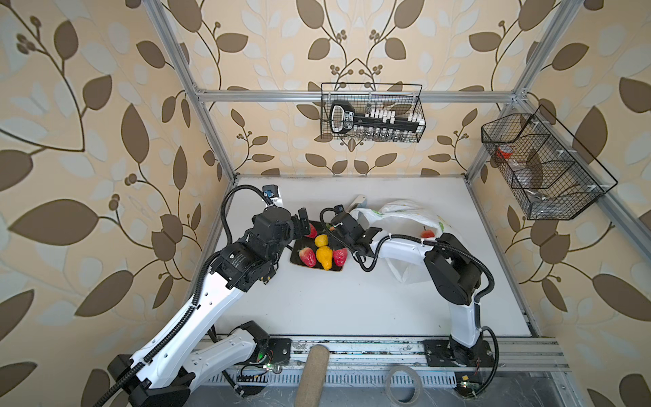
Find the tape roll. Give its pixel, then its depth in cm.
(418, 382), 71.8 cm
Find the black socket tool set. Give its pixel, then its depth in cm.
(384, 124), 83.6 cm
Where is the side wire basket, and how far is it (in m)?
(552, 176), 0.741 m
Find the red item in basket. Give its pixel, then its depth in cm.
(504, 151), 89.9 cm
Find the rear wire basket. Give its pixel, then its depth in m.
(344, 116), 0.850 m
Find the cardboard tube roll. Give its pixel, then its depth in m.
(312, 380), 0.679 m
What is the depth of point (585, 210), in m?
0.657
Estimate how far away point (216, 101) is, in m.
0.977
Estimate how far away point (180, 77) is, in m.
0.874
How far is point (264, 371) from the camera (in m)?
0.722
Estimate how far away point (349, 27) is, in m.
0.781
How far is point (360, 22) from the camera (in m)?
0.772
